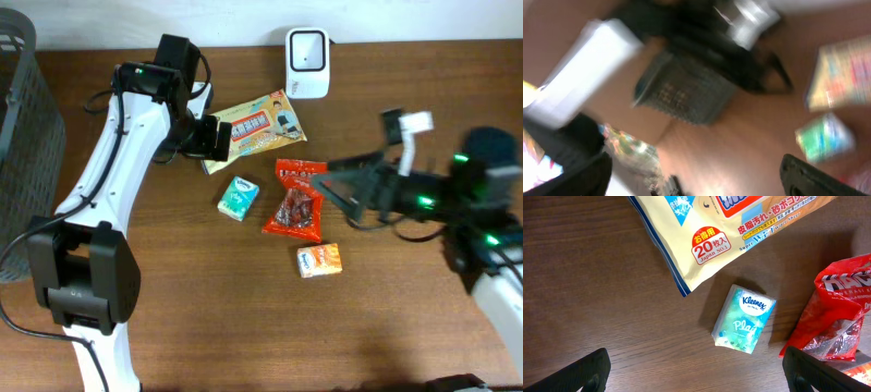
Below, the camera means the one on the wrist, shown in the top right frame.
**which of the basket near [685, 93] and pixel [833, 136] does the camera see from farther away**
the basket near [685, 93]

**Estimate the camera's range to pixel [722, 60]. No need to be exact.**
around 274mm

**Camera distance of pixel [553, 140]? No need to be exact.**
around 268mm

**How far does the camera sit from pixel [727, 143]? No need to be exact.**
around 523mm

**Checking: how far is the basket near [685, 93] from pixel [727, 143]? No need to be exact.**
around 208mm

**how far away is pixel [687, 157] from the camera in this shot
No need to be exact.**
around 661mm

